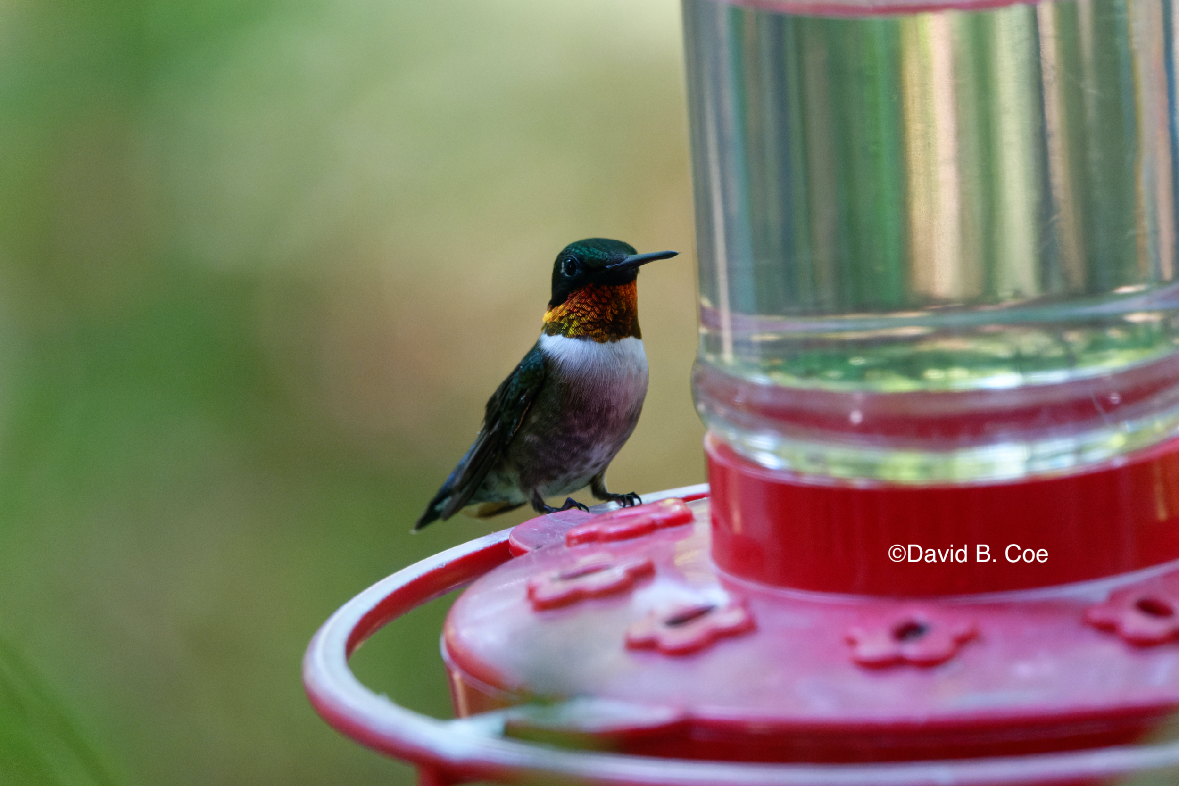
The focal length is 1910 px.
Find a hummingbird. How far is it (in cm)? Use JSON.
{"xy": [562, 393], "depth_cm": 42.1}
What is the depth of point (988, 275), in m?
0.264
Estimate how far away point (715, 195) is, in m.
0.271
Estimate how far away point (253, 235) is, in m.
0.433
